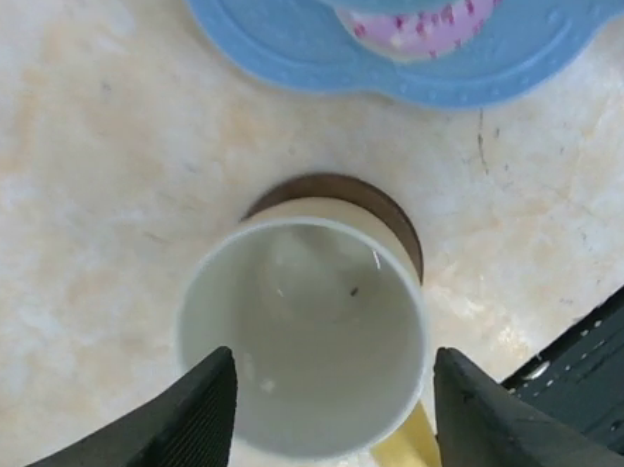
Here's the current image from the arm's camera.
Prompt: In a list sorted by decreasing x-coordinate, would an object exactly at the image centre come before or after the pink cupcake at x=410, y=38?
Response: After.

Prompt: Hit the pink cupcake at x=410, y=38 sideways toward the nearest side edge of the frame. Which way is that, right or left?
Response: Right.

